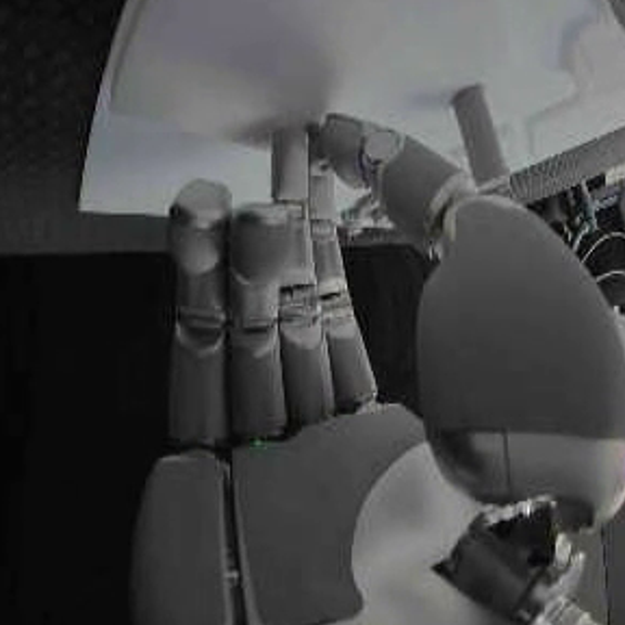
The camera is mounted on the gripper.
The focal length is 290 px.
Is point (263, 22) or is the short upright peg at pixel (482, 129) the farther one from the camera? short upright peg at pixel (482, 129)
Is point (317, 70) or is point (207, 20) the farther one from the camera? point (317, 70)
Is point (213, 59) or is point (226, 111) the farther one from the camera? point (226, 111)
